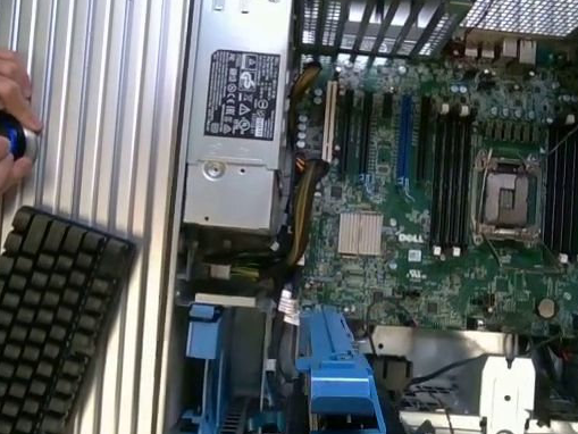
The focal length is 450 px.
- pixel 212,157 distance from viewpoint: 33 centimeters
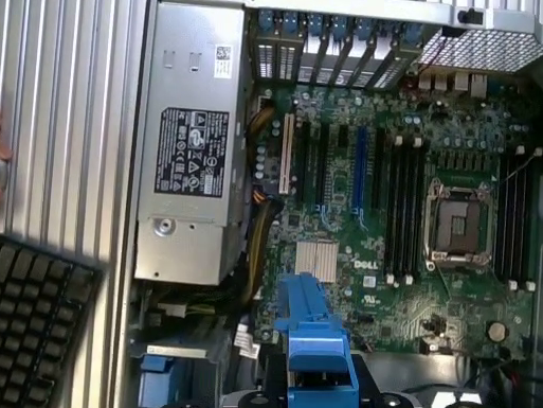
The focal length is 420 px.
- the keyboard at pixel 7,350 distance from viewpoint: 44 centimeters
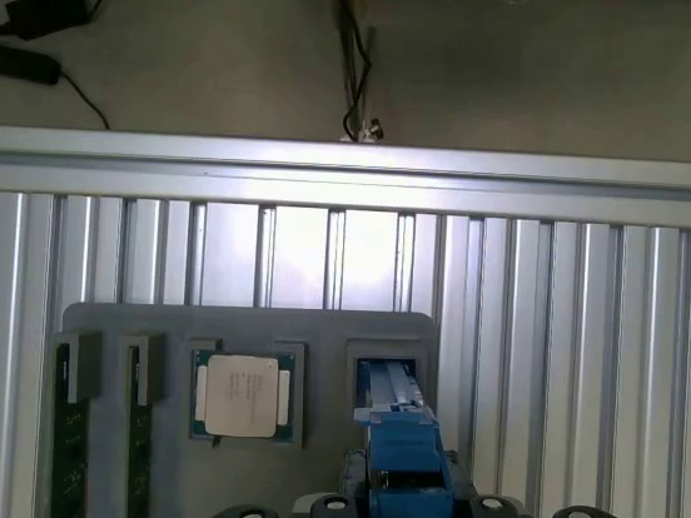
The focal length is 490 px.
- the disk at pixel 403,449 distance from viewpoint: 11 centimeters
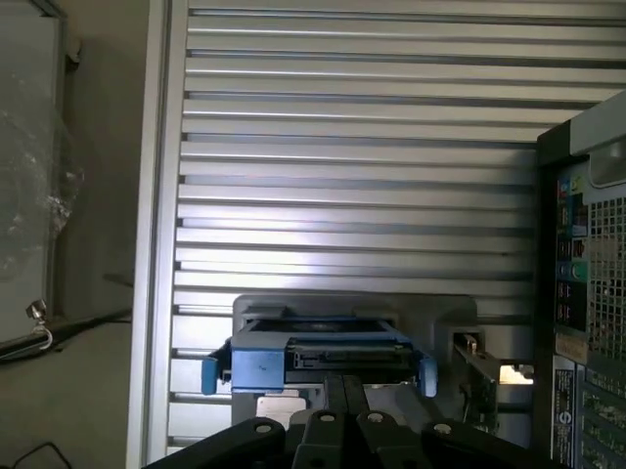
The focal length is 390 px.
- the case wall at pixel 587,292 distance from viewpoint: 29 centimeters
